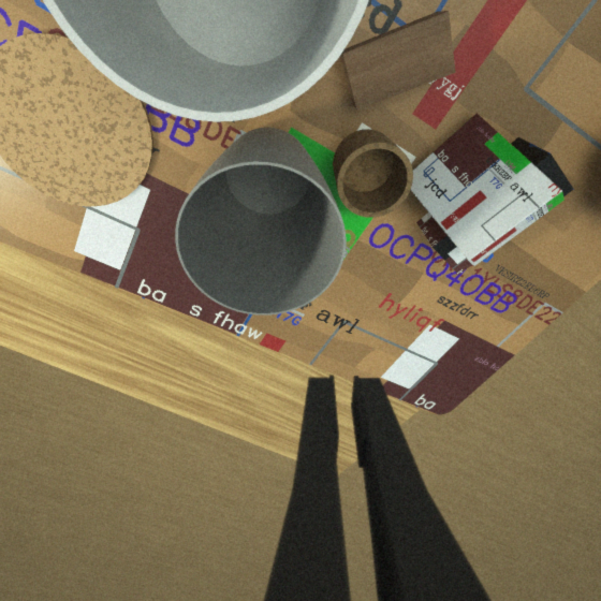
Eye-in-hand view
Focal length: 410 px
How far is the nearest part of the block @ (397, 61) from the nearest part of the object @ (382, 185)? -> 1.6 cm
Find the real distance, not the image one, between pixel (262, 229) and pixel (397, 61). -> 12.7 cm
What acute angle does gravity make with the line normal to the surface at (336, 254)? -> 87 deg
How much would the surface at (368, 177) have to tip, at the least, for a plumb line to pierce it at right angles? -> 0 deg
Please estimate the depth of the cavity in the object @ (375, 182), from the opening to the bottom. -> 3.4 cm
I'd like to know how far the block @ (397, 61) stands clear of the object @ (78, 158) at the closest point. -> 12.3 cm
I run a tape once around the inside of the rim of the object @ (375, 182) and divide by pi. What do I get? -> 3.9 cm
